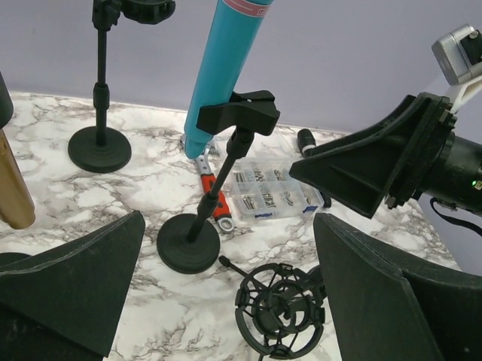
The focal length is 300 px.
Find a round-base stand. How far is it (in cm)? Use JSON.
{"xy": [186, 257], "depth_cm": 48.1}
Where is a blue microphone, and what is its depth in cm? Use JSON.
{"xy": [238, 18], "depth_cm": 20.4}
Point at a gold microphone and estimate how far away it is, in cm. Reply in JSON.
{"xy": [17, 210], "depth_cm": 27.9}
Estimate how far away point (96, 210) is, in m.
0.491
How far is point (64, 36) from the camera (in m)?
0.532
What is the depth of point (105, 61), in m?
0.429
